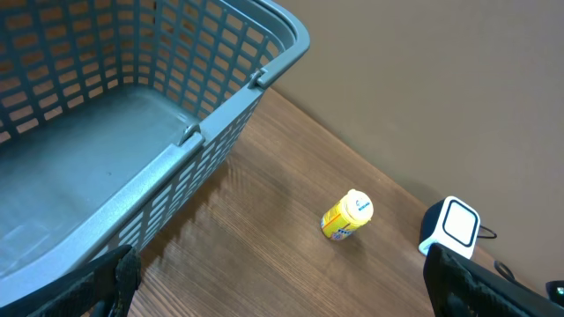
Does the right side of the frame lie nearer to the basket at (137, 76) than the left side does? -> no
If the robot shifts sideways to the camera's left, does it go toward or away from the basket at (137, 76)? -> toward
